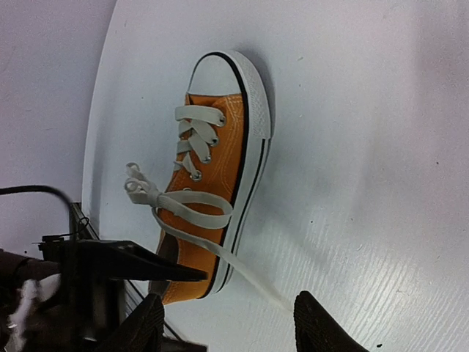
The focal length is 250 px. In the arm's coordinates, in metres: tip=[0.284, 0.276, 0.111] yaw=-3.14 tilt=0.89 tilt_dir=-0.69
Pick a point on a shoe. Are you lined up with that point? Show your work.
Shoe: at (223, 119)
Spot straight below the gripper: (333, 249)
Error right in the image ~ -0.074 m
Error up in the image ~ 0.103 m
Image right, in the arm's axes = (cos(yaw), sin(yaw)) = (cos(-3.14), sin(-3.14)) = (-1.000, -0.002)
Image up, in the arm's axes = (-sin(yaw), cos(yaw)) = (0.002, -1.000)
Move = error right * image right + error up * image up = -0.074 * (-1.000, -0.002) + 0.103 * (0.002, -1.000) = (0.074, -0.103) m
Goal = tip + move = (0.284, 0.276) + (0.074, -0.103) = (0.358, 0.173) m
Distance to move = sqrt(0.074**2 + (-0.103)**2) = 0.127 m
Lined up (within 0.02 m)? 0.127 >= 0.02, so no
